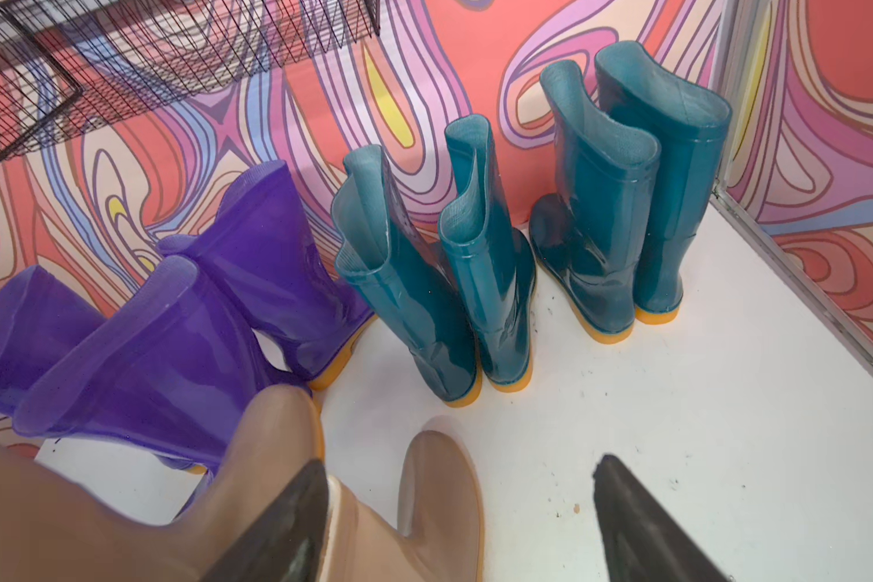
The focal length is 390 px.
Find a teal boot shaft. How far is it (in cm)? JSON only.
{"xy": [388, 263], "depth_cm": 28.1}
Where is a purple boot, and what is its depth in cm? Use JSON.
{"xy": [258, 251], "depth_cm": 41.4}
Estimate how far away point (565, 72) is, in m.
0.36
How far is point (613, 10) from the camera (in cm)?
49.7
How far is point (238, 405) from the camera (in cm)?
39.2
